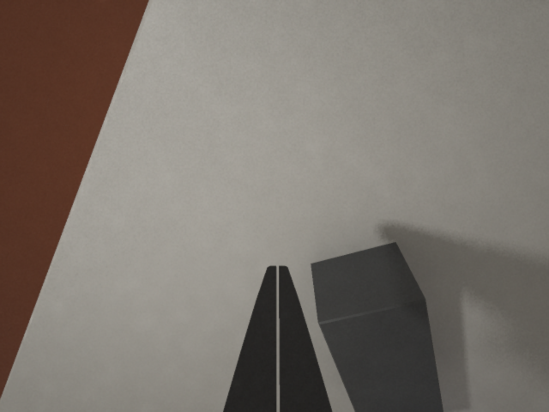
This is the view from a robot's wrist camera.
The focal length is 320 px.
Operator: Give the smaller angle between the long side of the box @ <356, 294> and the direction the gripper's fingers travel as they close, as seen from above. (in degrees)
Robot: 72 degrees.
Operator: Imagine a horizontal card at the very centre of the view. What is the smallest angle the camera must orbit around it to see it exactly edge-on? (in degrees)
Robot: 60 degrees.
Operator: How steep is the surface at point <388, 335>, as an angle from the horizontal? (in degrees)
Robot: 0 degrees.
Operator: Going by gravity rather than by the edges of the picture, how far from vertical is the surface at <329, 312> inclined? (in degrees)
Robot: 0 degrees.
